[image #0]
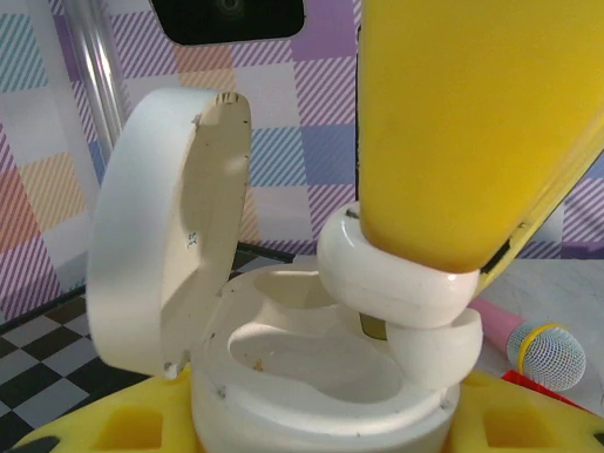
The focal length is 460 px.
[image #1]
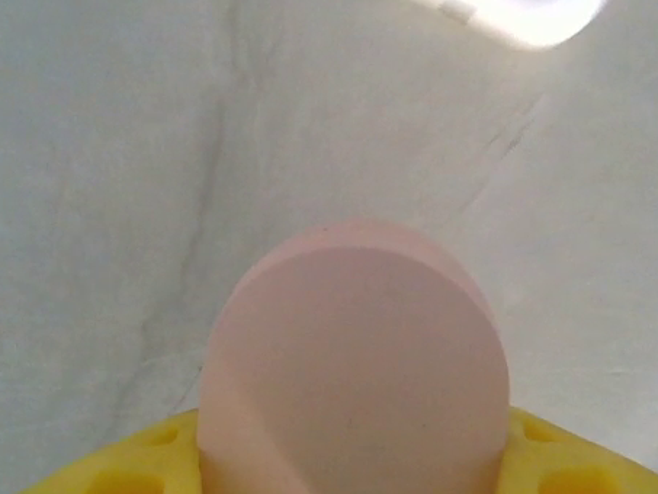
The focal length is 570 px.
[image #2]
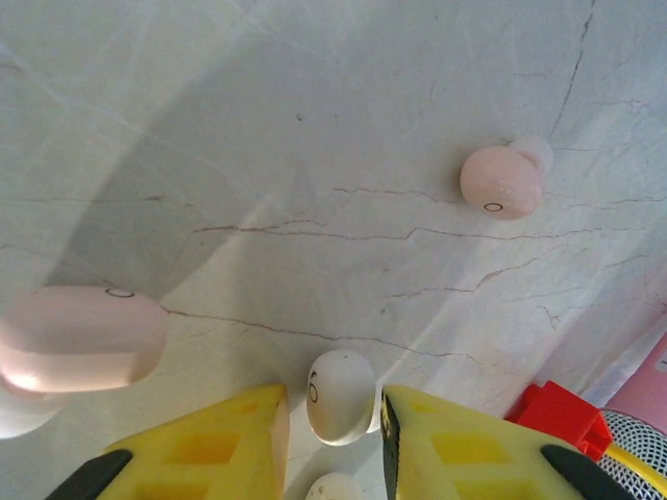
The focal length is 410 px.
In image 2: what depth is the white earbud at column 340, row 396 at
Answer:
approximately 83 mm
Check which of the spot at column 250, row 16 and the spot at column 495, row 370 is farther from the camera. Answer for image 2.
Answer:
the spot at column 495, row 370
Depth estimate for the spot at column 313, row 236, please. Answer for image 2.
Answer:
approximately 83 mm
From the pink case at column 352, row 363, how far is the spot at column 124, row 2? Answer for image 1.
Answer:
approximately 124 mm
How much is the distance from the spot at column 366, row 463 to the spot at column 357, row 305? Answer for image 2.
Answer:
approximately 55 mm
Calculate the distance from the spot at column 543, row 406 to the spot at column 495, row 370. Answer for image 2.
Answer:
approximately 27 mm
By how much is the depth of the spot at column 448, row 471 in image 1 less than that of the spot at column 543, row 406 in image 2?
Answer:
77 mm
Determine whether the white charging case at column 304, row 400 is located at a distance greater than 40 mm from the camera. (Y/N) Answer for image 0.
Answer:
Y
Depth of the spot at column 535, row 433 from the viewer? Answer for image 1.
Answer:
approximately 79 mm
